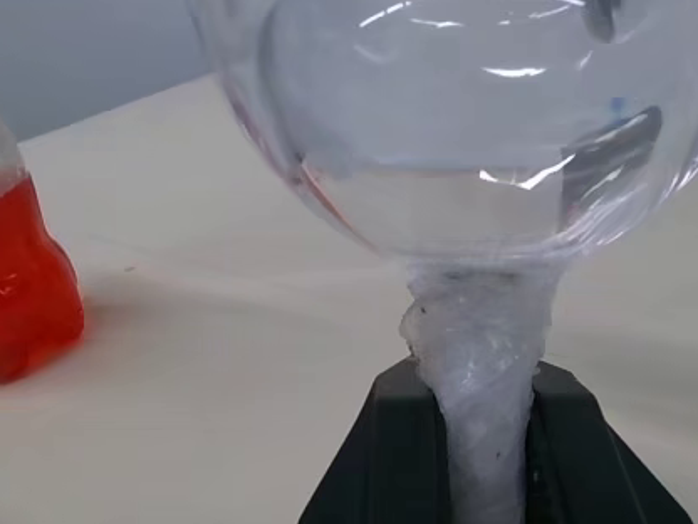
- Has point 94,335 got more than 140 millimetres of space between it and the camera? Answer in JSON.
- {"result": true}
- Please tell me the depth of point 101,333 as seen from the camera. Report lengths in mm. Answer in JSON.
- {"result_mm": 310}
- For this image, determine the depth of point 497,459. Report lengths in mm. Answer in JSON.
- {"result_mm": 72}
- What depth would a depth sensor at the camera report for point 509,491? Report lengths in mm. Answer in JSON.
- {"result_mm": 71}
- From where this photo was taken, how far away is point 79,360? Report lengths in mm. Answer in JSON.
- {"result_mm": 293}
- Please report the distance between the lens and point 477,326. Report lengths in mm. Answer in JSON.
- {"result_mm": 76}
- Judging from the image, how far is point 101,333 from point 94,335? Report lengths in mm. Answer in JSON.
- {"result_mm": 3}
